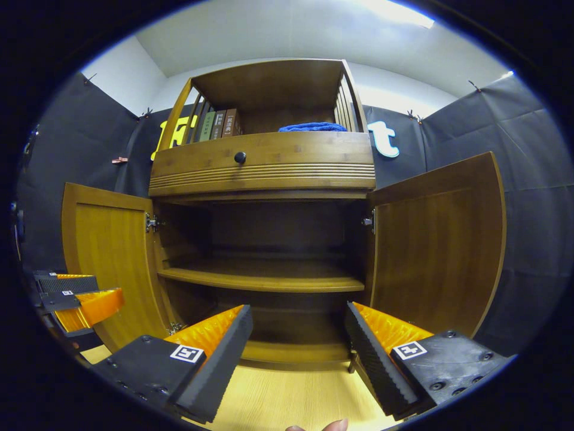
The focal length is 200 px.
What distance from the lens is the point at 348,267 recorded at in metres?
0.535

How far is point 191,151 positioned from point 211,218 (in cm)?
42.5

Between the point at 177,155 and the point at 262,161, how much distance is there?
226 mm

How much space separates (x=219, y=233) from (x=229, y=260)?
0.165 metres

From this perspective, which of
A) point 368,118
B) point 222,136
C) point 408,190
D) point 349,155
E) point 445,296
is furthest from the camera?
point 368,118

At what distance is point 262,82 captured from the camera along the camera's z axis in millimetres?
575

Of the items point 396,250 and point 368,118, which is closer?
point 396,250

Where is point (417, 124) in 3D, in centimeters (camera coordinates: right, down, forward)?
(92.8, -76.3, 100.3)

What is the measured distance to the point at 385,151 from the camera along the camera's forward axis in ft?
3.118

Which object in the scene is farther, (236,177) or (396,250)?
(236,177)

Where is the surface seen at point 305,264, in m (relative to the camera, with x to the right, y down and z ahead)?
(0.059, 0.180, 0.604)

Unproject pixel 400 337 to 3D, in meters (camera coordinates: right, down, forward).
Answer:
(0.062, 0.076, 0.071)

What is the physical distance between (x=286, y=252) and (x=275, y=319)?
32.5 cm

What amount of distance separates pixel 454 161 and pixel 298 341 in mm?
1225

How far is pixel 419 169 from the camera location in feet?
3.157

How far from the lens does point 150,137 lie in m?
0.834

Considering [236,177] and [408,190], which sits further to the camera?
[236,177]

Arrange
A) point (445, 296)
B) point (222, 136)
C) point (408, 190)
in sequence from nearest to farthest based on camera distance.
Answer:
point (445, 296)
point (408, 190)
point (222, 136)

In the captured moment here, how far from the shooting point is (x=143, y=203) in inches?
14.70

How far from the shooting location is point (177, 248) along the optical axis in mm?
528

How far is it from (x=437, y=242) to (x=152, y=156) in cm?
121.9

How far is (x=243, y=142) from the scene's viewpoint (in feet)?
1.292

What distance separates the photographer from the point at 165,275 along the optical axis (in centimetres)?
41.6
